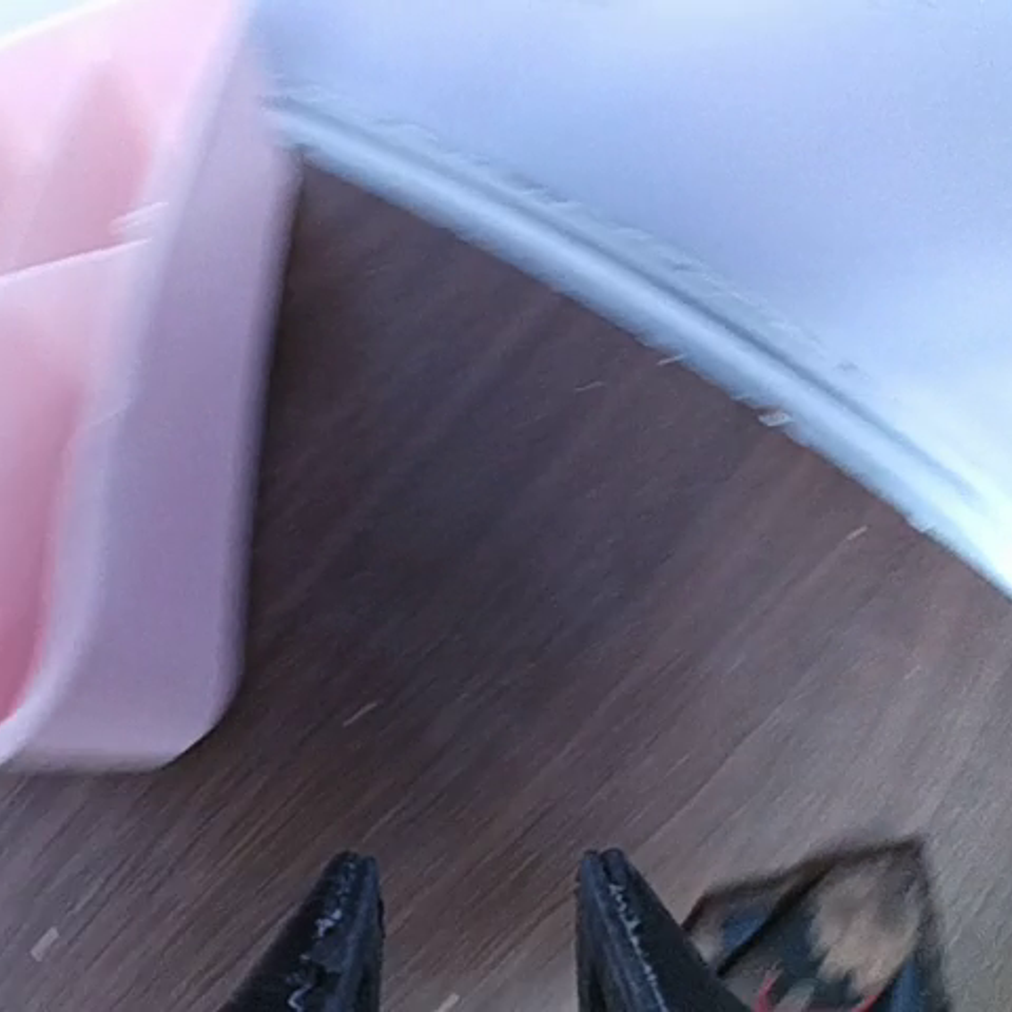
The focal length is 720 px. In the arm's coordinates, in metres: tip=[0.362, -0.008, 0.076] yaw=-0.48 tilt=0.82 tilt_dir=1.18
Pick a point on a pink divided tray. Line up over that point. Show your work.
Pink divided tray: at (22, 589)
Going straight down, the gripper lands at: (506, 850)
Offset right in the image ~ -0.124 m
Offset up in the image ~ 0.060 m
Image right, in the arm's axes = (cos(yaw), sin(yaw)) = (cos(-0.48), sin(-0.48)) = (0.887, -0.462)
Image up, in the arm's axes = (-sin(yaw), cos(yaw)) = (0.462, 0.887)
Move = offset right * image right + offset up * image up = -0.124 * (0.887, -0.462) + 0.060 * (0.462, 0.887) = (-0.082, 0.111) m
New position = tip + move = (0.362, -0.008) + (-0.082, 0.111) = (0.280, 0.103) m
Length of the move = sqrt((-0.082)**2 + 0.111**2) = 0.138 m
Lined up before the move (within 0.02 m)? 0.138 >= 0.02, so no
